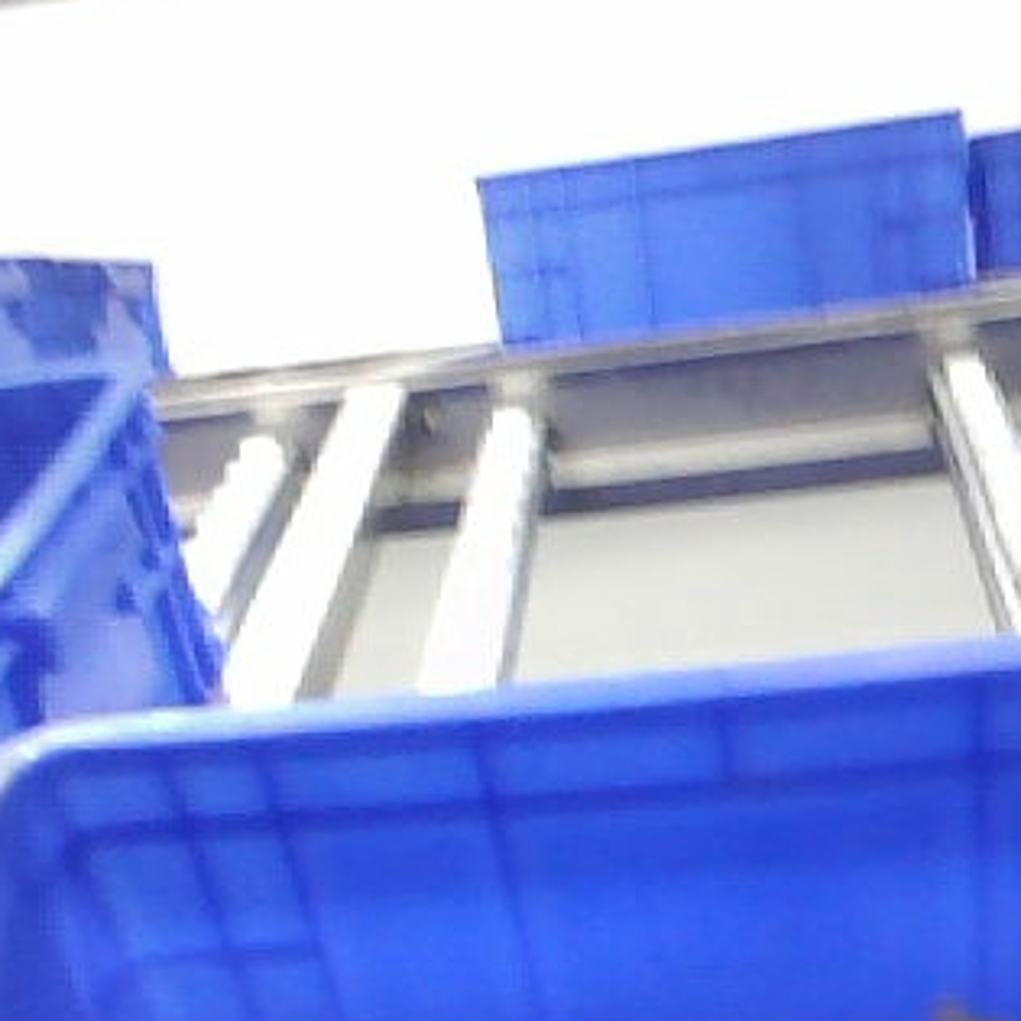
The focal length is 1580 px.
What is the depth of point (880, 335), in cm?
100.8
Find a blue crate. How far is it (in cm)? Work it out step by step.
Location: (795, 222)
Endpoints: (494, 265), (962, 200)
Apparent size = sqrt((962 - 494)^2 + (265 - 200)^2) = 472 px
True size: about 38.9 cm
Distance from the camera = focal length * true size / apparent size = 1580 * 38.9 / 472 = 130.2 cm
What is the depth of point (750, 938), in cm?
47.4
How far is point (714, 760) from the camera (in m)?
0.441
